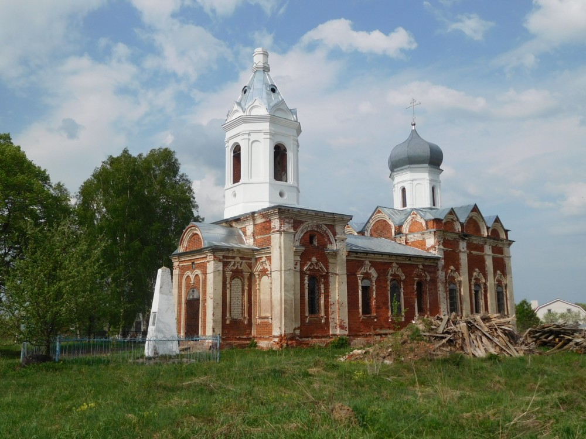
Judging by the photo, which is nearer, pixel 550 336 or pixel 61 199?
pixel 550 336

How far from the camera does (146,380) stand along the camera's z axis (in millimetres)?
10875

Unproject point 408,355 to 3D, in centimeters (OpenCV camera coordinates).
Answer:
(318, 373, 1480)

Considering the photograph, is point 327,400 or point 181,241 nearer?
point 327,400

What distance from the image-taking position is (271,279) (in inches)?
775

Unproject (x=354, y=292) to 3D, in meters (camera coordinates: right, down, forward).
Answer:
(2.53, 2.98, 22.03)

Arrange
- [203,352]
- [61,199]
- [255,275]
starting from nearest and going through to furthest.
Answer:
[203,352] → [255,275] → [61,199]

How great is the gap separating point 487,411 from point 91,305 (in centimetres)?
1296

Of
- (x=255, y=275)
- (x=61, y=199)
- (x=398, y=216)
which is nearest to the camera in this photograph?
(x=255, y=275)

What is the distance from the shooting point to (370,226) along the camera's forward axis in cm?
2997

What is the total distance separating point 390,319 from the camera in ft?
76.0

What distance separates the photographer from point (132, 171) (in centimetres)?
2889

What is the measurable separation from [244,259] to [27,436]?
44.4 ft

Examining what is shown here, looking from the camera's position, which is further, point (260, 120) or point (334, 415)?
point (260, 120)

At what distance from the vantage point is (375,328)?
22.4m

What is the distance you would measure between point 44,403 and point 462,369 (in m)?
9.10

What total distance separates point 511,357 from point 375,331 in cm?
707

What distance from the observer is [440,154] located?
31.3 metres

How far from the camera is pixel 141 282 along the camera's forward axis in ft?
92.2

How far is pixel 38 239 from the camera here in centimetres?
1931

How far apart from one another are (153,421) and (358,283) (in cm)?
1533

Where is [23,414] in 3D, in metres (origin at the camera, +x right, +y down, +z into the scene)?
(-4.18, 3.04, 8.38)

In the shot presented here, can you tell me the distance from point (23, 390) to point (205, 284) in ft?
31.3
